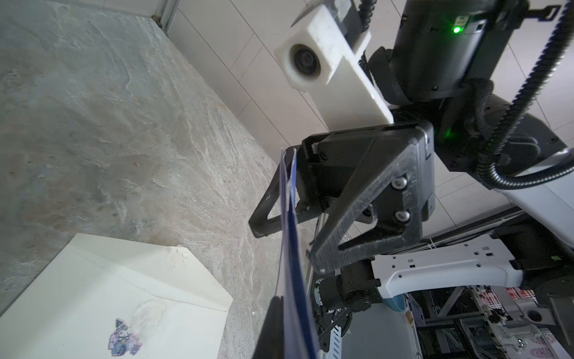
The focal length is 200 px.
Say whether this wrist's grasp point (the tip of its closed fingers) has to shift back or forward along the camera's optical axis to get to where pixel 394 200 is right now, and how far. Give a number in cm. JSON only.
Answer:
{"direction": "forward", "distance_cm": 2.9}

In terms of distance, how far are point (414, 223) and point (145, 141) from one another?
0.409 meters

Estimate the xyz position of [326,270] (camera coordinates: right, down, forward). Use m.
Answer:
(0.027, 0.040, 0.109)

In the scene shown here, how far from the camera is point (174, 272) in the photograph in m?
0.289

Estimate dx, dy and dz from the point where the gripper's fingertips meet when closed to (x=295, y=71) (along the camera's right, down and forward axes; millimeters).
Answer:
(12, -122, 33)

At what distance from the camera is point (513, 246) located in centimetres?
30.6

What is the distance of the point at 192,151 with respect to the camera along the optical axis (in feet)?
1.380

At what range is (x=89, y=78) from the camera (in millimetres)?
339

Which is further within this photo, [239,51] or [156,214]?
[239,51]

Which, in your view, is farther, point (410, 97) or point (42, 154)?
point (42, 154)

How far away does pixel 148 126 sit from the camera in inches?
14.78

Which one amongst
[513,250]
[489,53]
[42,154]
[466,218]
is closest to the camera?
[489,53]

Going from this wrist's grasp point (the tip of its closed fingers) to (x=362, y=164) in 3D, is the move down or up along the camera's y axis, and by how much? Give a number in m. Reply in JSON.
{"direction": "up", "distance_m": 0.066}

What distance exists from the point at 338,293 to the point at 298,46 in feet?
1.427

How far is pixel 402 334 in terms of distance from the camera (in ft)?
2.248

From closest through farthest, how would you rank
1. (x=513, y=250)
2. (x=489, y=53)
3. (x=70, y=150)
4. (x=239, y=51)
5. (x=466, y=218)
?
(x=489, y=53)
(x=70, y=150)
(x=513, y=250)
(x=239, y=51)
(x=466, y=218)

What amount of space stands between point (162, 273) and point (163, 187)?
13.3 cm

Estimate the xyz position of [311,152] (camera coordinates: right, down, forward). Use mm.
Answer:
(31, -32, 181)

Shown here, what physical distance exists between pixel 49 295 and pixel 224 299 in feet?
0.656

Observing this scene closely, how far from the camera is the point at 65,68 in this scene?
31.8cm

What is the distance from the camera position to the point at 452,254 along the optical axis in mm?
339

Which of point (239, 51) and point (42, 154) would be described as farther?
point (239, 51)

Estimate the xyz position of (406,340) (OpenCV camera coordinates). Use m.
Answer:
(0.450, 0.479, 0.692)

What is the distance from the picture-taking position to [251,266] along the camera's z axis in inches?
15.35

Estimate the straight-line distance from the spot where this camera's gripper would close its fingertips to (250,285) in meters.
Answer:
0.301

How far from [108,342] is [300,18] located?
0.327 meters

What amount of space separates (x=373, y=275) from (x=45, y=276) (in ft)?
1.521
